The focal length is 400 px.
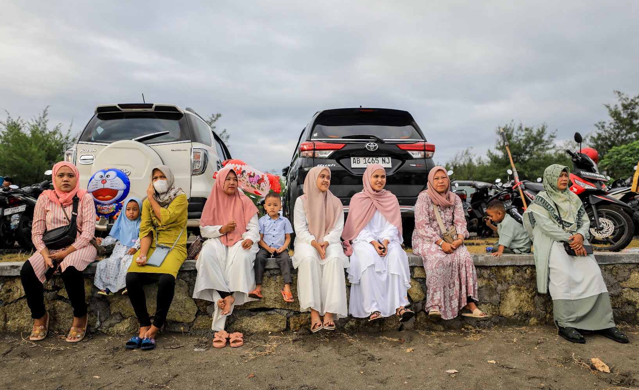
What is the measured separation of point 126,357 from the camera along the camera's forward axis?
120 inches

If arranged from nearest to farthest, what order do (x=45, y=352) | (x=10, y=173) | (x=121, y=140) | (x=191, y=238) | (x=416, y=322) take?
(x=45, y=352) < (x=416, y=322) < (x=121, y=140) < (x=191, y=238) < (x=10, y=173)

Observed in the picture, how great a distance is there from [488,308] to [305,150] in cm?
255

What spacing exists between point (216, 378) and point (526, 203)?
6.30m

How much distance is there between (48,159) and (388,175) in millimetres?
14916

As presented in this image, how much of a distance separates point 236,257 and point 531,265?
2.88 meters

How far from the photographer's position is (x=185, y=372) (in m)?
2.80

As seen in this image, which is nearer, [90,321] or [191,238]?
[90,321]

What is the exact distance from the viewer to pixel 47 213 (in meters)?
3.61

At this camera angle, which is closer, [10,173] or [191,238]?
[191,238]

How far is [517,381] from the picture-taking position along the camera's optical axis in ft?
8.73

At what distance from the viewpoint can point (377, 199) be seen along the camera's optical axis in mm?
4125

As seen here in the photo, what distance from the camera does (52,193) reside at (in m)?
3.67

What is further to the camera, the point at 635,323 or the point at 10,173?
the point at 10,173

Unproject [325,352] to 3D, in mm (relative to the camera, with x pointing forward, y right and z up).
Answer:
(3176, 52, -1261)

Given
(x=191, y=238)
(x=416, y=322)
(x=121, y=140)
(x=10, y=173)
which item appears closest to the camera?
(x=416, y=322)

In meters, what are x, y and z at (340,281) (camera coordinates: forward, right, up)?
(3.46, 0.19, -0.76)

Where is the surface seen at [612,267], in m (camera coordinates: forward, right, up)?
(4.00, 2.95, -0.73)

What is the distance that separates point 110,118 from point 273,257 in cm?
301

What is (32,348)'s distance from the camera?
325 centimetres

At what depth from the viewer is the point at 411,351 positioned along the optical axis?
321 centimetres

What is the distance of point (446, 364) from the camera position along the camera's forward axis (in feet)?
9.66

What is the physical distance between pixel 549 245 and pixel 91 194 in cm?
455
